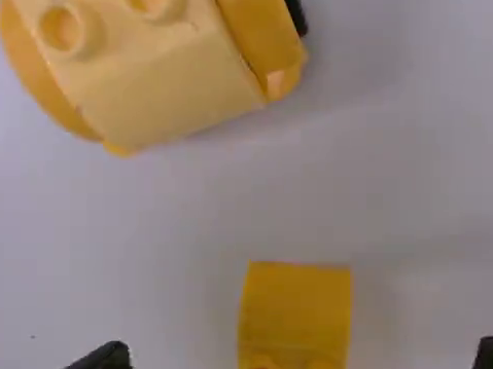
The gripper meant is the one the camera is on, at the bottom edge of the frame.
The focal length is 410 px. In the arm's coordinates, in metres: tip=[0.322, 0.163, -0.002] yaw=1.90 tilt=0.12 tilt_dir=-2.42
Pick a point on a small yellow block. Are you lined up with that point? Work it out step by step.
Small yellow block: at (295, 349)
Spot straight below the gripper: (307, 329)
Offset right in the picture ≈ -0.003 m
Offset up in the picture ≈ -0.005 m
Picture right, in the arm's axes = (cos(yaw), sin(yaw)) = (cos(1.90), sin(1.90)) = (-0.323, 0.946)
Picture up, in the arm's axes = (-sin(yaw), cos(yaw)) = (-0.946, -0.323)
Move = offset right * picture right + offset up * picture up = -0.003 * (-0.323, 0.946) + (-0.005) * (-0.946, -0.323) = (0.006, -0.001) m
New position = tip + move = (0.322, 0.163) + (0.006, -0.001) = (0.328, 0.162) m
Distance to move = sqrt(0.006^2 + (-0.001)^2) = 0.006 m
Lined up (within 0.02 m)? 0.006 < 0.02, so yes
